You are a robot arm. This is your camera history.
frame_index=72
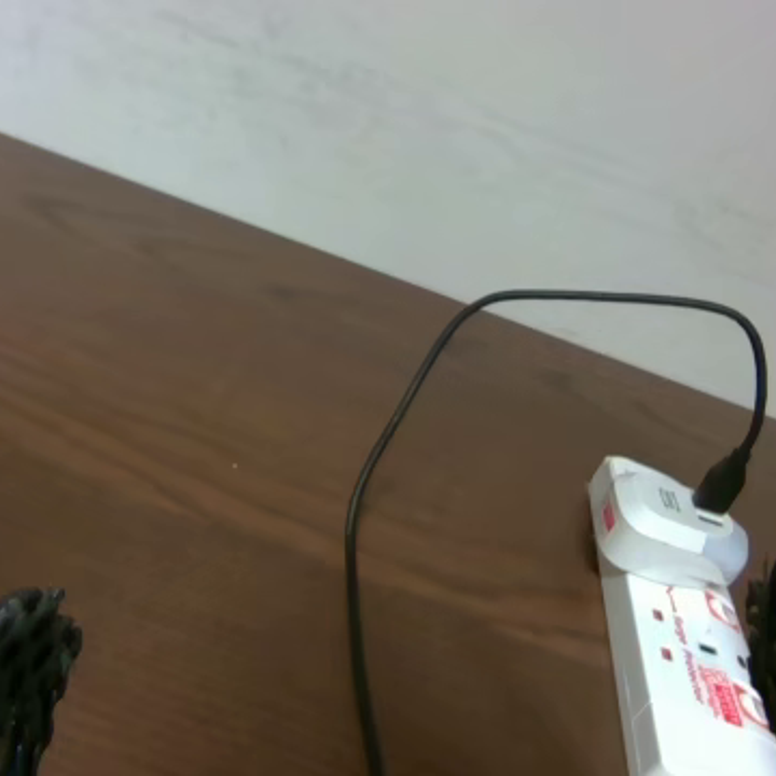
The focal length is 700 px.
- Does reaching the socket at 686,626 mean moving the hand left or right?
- right
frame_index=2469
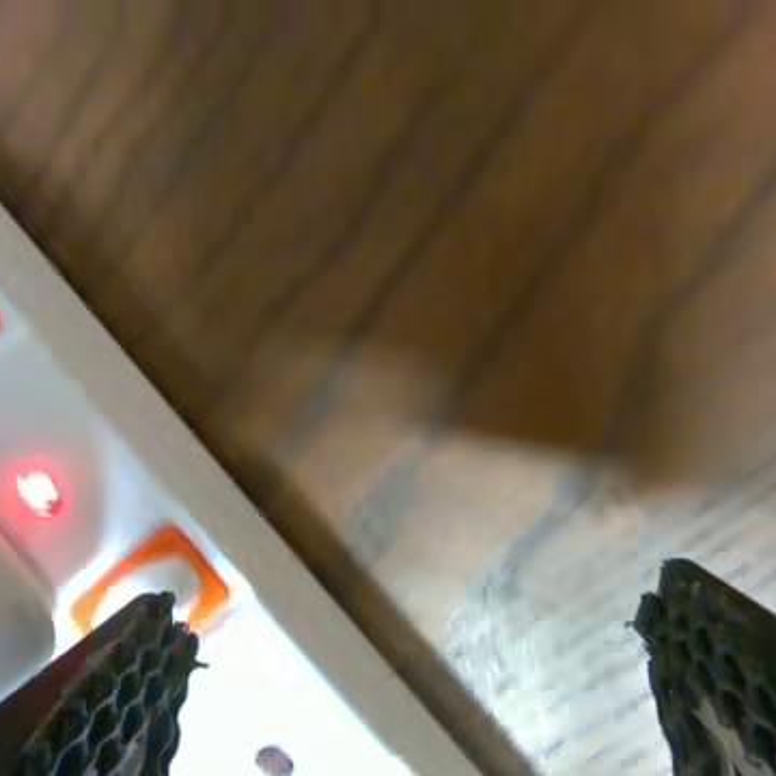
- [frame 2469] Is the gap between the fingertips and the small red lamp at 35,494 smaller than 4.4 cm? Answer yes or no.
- no
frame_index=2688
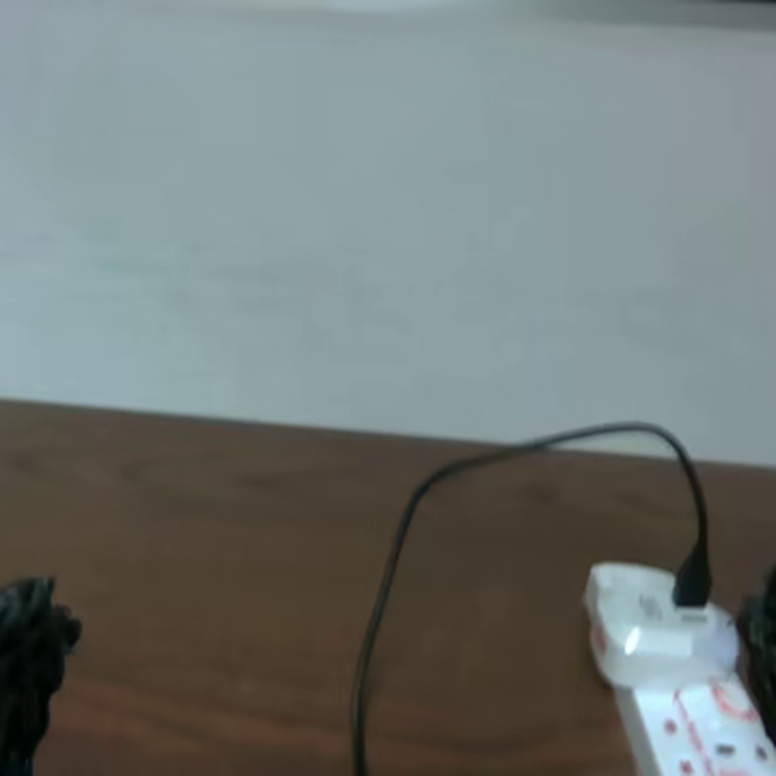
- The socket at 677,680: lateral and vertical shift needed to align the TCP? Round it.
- 14 cm right, 21 cm down
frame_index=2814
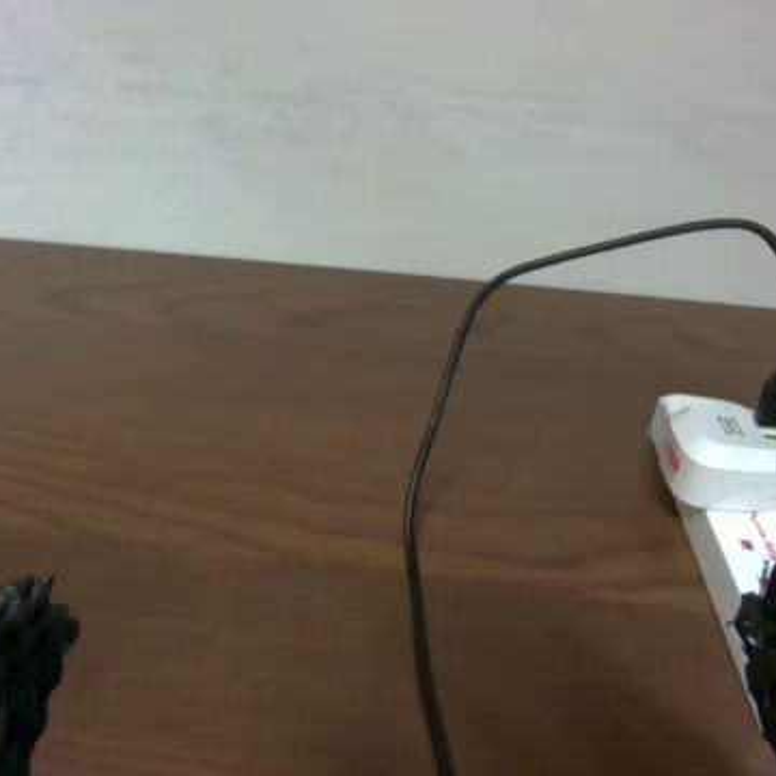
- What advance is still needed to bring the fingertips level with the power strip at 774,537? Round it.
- about 18 cm
